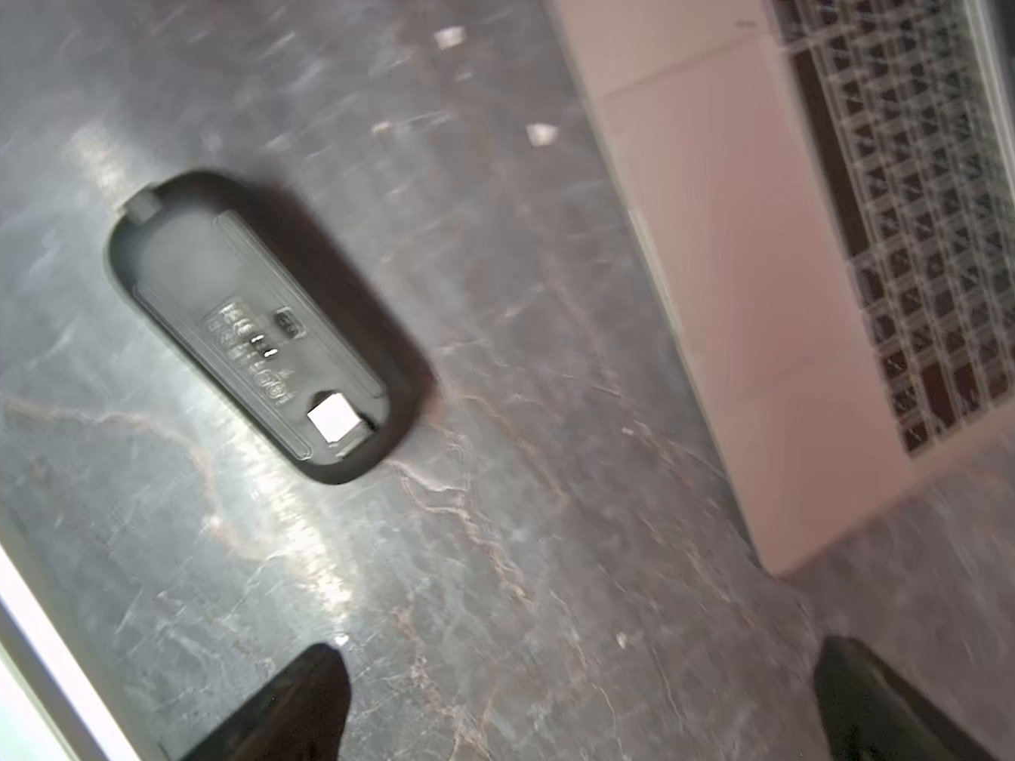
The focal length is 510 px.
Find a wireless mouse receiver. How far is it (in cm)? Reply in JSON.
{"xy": [270, 328], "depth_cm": 17.3}
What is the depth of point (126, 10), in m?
0.175
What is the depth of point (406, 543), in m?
0.216
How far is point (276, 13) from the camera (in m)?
0.186
